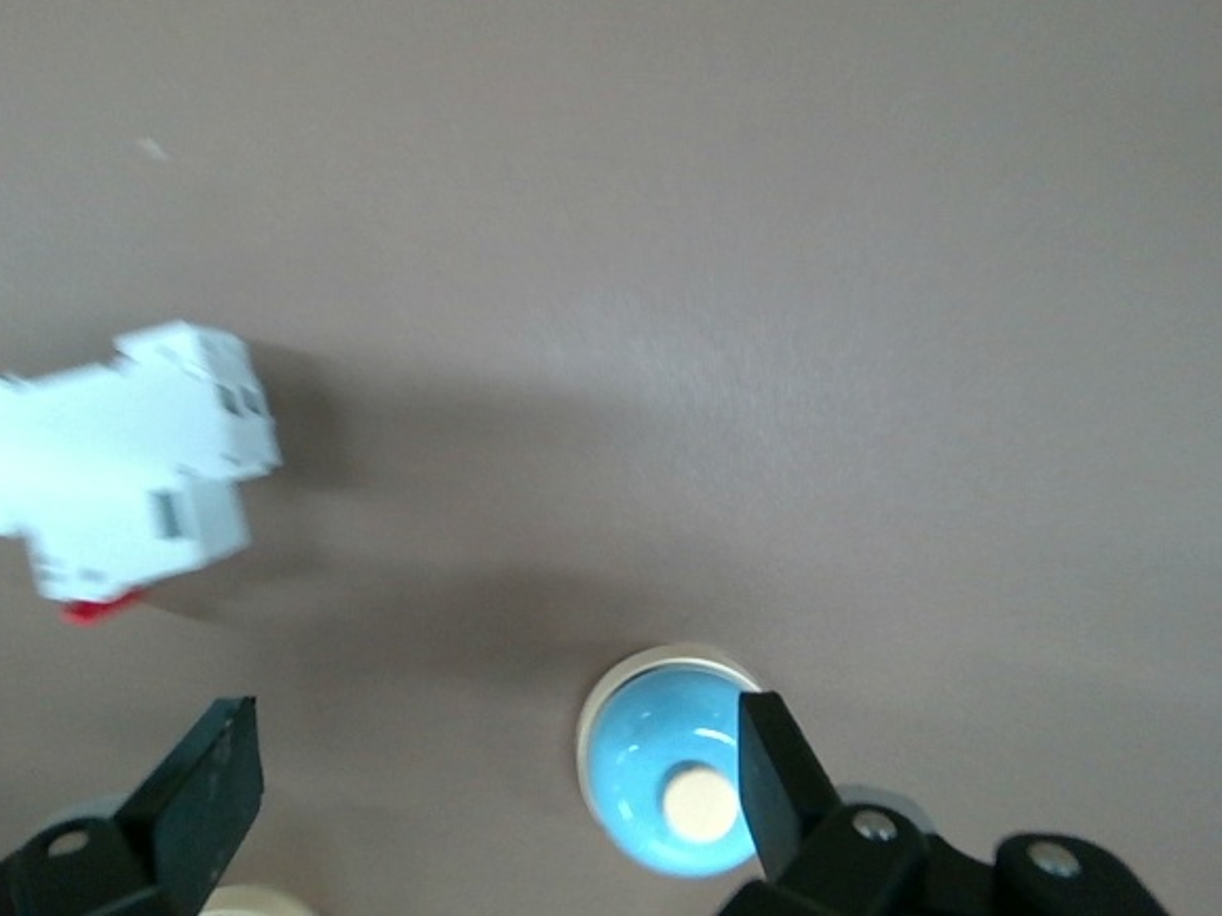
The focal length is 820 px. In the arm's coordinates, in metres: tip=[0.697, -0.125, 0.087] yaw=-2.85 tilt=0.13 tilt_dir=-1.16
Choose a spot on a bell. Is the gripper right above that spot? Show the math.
Bell: at (674, 790)
Going straight down, the gripper lands at: (519, 603)
Gap right in the image ≈ 0.043 m
Gap up in the image ≈ -0.043 m
Image right, in the arm's axes = (cos(yaw), sin(yaw)) = (cos(-2.85), sin(-2.85)) = (-0.958, -0.287)
Image up, in the arm's axes = (-sin(yaw), cos(yaw)) = (0.287, -0.958)
Move = gap right × image right + gap up × image up = 0.043 × (-0.958, -0.287) + (-0.043) × (0.287, -0.958) = (-0.054, 0.029) m
Target = tip + move = (0.697, -0.125) + (-0.054, 0.029) = (0.643, -0.096) m
Distance to move = √((-0.054)² + 0.029²) = 0.061 m
Lined up (within 0.02 m)? 0.061 ≥ 0.02, so no
